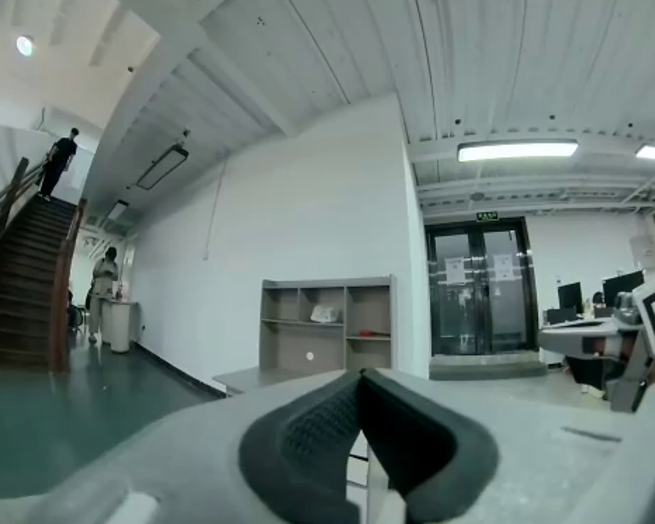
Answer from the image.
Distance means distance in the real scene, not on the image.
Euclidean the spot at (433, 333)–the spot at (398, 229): 2.9 m
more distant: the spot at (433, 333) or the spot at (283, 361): the spot at (433, 333)
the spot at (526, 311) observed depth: 2.6 m
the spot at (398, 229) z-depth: 1.2 m
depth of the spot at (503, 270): 2.9 m
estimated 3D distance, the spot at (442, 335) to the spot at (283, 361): 2.9 m
